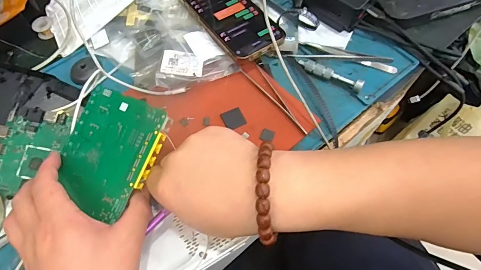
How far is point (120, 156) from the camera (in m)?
0.333
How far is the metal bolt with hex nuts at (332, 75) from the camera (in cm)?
43.0
